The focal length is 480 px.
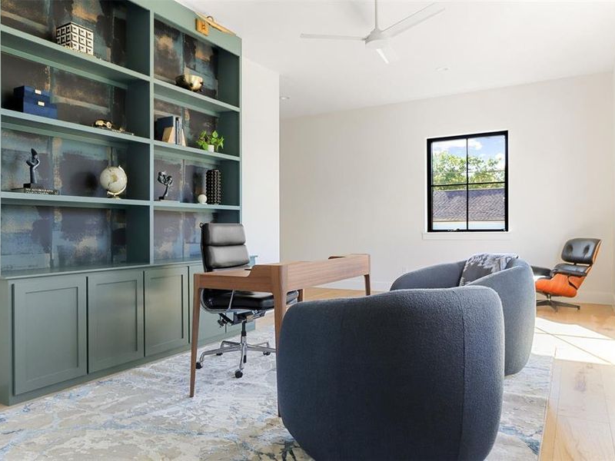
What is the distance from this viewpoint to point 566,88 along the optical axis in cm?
591

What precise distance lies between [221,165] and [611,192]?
457 cm

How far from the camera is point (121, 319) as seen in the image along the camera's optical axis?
3.20 meters

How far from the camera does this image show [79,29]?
3164mm

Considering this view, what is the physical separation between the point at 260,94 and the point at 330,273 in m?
3.04

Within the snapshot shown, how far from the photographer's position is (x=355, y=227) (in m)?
7.41

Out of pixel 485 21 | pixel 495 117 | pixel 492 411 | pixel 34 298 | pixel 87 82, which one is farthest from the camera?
pixel 495 117

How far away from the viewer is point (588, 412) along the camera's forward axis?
246 centimetres

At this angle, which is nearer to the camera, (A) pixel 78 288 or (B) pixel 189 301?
(A) pixel 78 288

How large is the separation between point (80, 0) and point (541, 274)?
207 inches

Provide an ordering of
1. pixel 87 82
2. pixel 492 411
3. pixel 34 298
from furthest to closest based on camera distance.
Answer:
pixel 87 82, pixel 34 298, pixel 492 411

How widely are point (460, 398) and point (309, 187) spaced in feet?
21.2

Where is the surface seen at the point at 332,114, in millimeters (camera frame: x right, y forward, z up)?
(398, 7603, 1845)

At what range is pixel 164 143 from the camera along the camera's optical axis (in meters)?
3.72

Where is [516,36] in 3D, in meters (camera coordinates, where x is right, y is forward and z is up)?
(2.00, 4.57, 1.86)

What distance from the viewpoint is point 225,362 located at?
341 centimetres

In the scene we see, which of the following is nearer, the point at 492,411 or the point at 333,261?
the point at 492,411

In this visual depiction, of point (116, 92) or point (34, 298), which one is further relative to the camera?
point (116, 92)

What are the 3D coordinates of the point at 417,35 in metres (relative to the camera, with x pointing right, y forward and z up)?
(1.05, 4.54, 1.85)

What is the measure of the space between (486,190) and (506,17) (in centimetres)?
280

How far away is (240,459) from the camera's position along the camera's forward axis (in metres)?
1.95

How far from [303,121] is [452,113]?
243cm

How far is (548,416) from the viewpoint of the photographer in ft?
7.96
